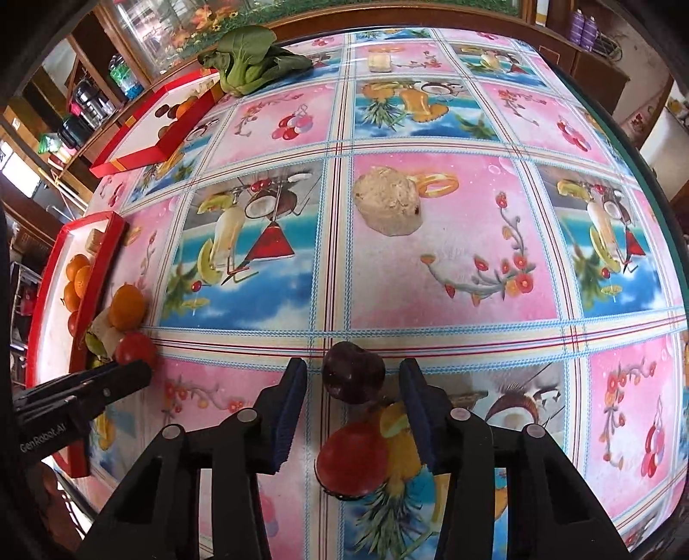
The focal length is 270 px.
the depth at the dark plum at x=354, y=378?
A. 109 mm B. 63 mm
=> A.
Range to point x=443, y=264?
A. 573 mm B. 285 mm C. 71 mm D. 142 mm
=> D.
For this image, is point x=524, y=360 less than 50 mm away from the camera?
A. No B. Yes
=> A.
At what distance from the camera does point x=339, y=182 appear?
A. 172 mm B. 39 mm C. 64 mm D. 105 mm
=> A.
